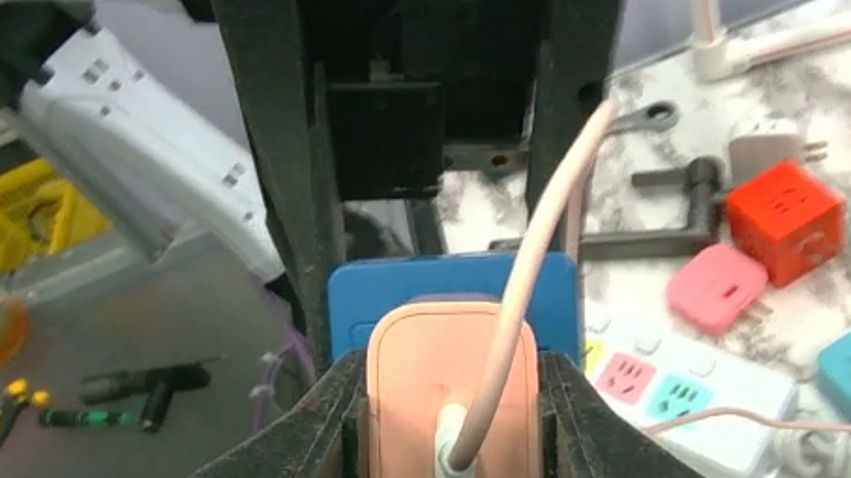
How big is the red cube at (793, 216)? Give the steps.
Physical span ≈ 7.7 cm
Endpoints: (740, 249), (833, 192)
Span in the image = √((833 − 740)² + (249 − 192)²) = 109 px
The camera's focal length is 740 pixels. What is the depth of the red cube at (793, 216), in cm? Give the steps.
Distance from the camera = focal length × physical span / span in the image = 740 × 7.7 / 109 = 52.3 cm
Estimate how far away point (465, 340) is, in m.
0.126
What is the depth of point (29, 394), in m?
0.744
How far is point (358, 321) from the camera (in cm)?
17.1
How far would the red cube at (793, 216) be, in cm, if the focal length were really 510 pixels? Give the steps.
Distance from the camera = focal length × physical span / span in the image = 510 × 7.7 / 109 = 36.0 cm
